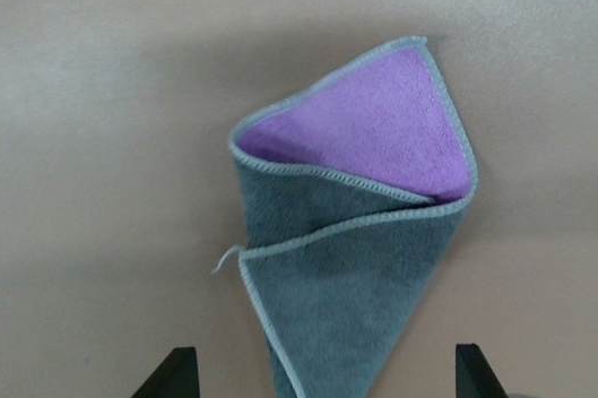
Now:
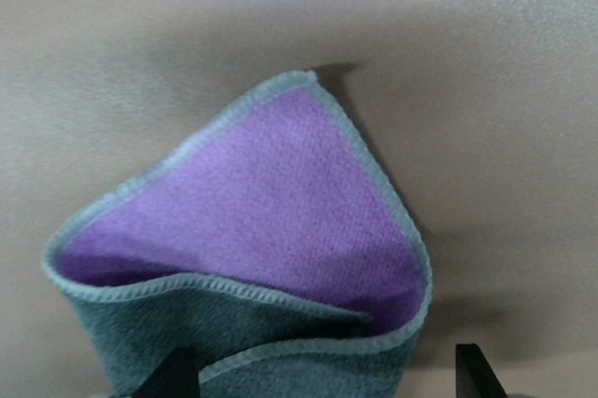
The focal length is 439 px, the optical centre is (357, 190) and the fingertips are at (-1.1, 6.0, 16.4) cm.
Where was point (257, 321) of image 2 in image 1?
[355, 201]
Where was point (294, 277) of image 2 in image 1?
[385, 172]
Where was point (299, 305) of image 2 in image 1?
[386, 191]
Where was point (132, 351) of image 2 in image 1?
[276, 211]
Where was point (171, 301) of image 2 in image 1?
[302, 182]
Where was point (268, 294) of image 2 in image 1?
[366, 182]
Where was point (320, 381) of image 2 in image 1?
[396, 240]
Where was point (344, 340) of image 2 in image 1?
[420, 209]
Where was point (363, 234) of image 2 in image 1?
[435, 146]
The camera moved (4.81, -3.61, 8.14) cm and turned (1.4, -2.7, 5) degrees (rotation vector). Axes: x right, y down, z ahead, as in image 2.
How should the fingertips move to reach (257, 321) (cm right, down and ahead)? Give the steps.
In image 1: (355, 201)
Lens distortion: small
With the camera's turn undone = (355, 201) rotated by (-1.4, 2.7, -5) degrees = (377, 211)
Parallax in x = 377 - 257 = 120 px
Pixels from centre = 377 - 357 = 20 px
Depth = (focal length * move right - pixels from centre * move ahead) / parallax = (439 * 4.81 - 20 * 8.14) / 120 = (2111.59 - 162.8) / 120 = 1948.79 / 120 = 16.2 cm
Right of the camera = (x - centre x) * depth / focal length = (257 - 357) * 16.2 / 439 = -3.7 cm
Down from the camera = (y - centre y) * depth / focal length = (321 - 190) * 16.2 / 439 = 4.8 cm
From the fingertips = (right, down, depth) - fingertips = (-3.7, 4.8, 16.2) - (-1.1, 6.0, 16.4) = (-2.6, -1.2, -0.2) cm
Is that point where the fingertips would close? maybe
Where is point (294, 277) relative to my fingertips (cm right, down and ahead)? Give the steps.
In image 1: (385, 172)
Lens distortion: small
With the camera's turn undone = (385, 172) rotated by (-1.4, 2.7, -5) degrees = (405, 179)
Parallax in x = 405 - 294 = 111 px
Pixels from centre = 405 - 357 = 48 px
Depth = (focal length * move right - pixels from centre * move ahead) / parallax = (439 * 4.81 - 48 * 8.14) / 111 = (2111.59 - 390.72) / 111 = 1720.87 / 111 = 15.5 cm
Right of the camera = (x - centre x) * depth / focal length = (294 - 357) * 15.5 / 439 = -2.2 cm
Down from the camera = (y - centre y) * depth / focal length = (277 - 190) * 15.5 / 439 = 3.1 cm
From the fingertips = (right, down, depth) - fingertips = (-2.2, 3.1, 15.5) - (-1.1, 6.0, 16.4) = (-1.1, -2.9, -0.9) cm
Is that point where the fingertips would close? no
